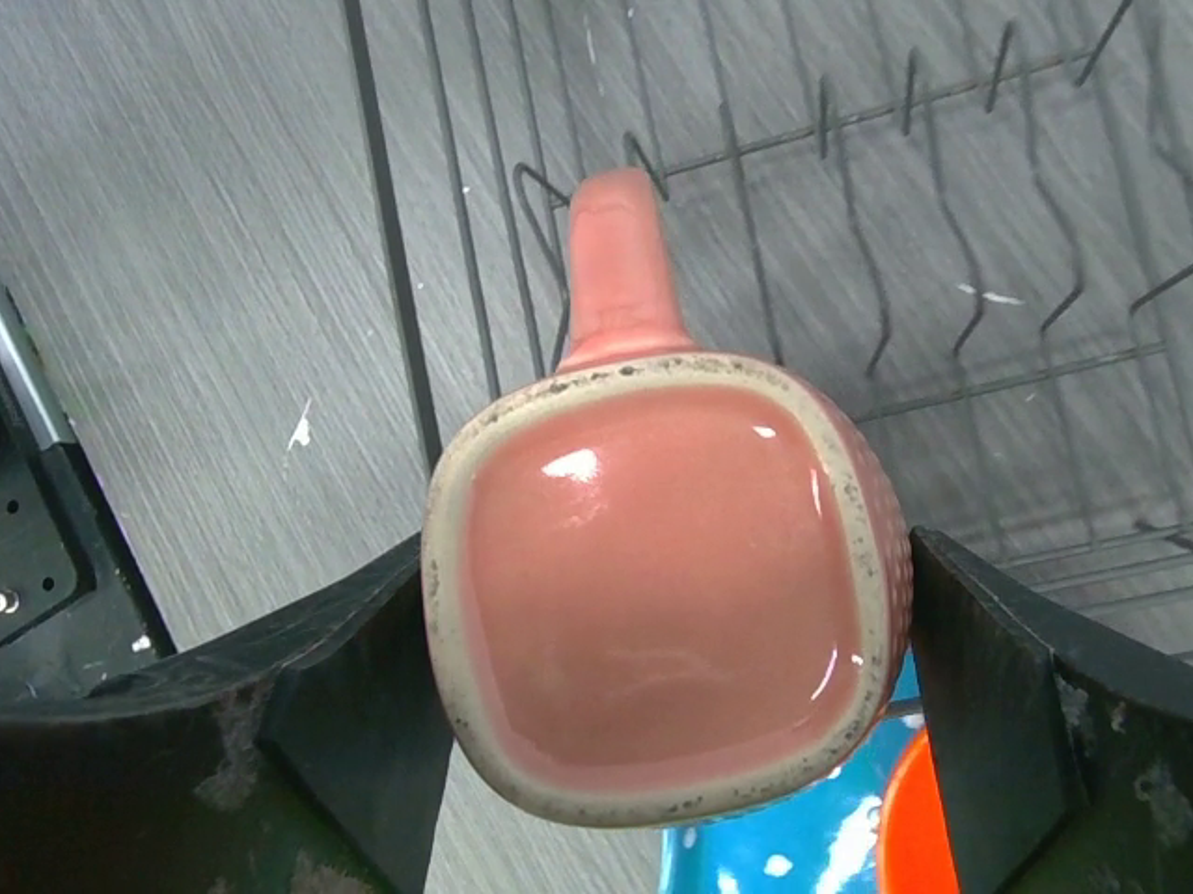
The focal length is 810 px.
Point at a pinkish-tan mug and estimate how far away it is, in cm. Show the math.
Pixel: (668, 567)
Endpoints: (499, 398), (816, 779)
Size in pixels = sqrt((816 - 499)^2 + (779 - 398)^2) = 496 px
True size ≈ 5.4 cm
Distance from the camera = focal length * true size / size in pixels = 810 * 5.4 / 496 = 8.8 cm
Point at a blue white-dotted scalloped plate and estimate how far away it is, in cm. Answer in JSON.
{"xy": [795, 846], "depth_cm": 30.0}
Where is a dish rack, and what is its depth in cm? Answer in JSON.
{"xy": [964, 237], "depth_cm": 31.1}
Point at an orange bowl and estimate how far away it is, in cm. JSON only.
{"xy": [905, 805], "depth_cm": 23.8}
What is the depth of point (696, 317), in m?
0.326
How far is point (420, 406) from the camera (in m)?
0.334
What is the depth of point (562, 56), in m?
0.342
